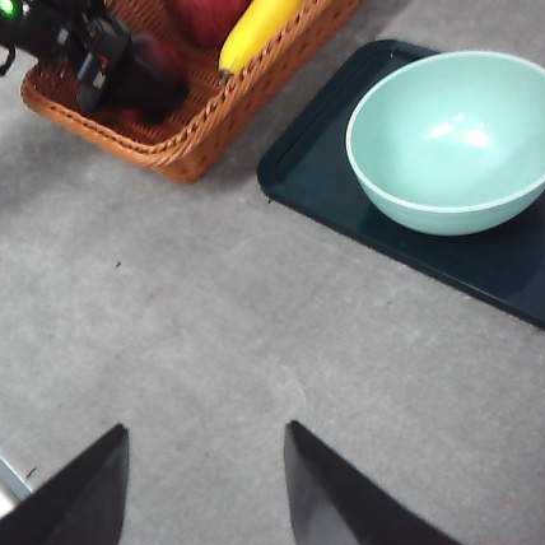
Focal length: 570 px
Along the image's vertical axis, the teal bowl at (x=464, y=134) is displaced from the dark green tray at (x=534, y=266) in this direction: up.
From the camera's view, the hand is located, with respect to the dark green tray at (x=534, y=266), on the left.
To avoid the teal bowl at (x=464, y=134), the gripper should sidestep left.
